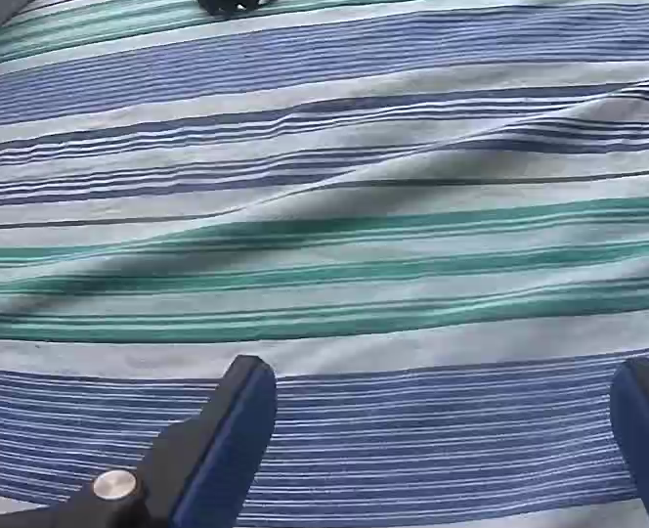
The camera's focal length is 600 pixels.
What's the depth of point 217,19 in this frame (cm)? 33.1
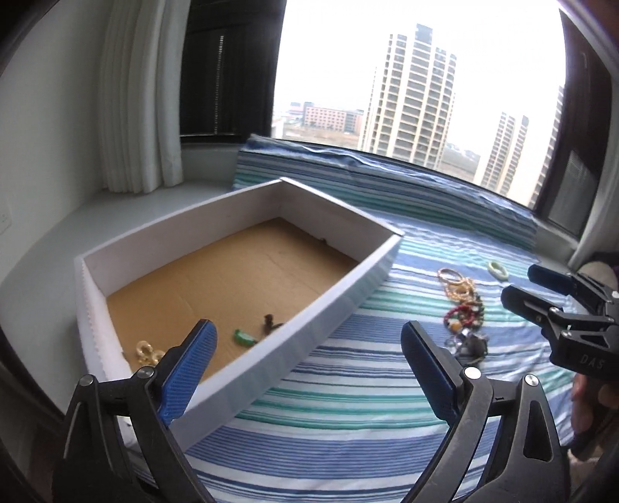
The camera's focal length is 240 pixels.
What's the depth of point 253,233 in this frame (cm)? 51.8
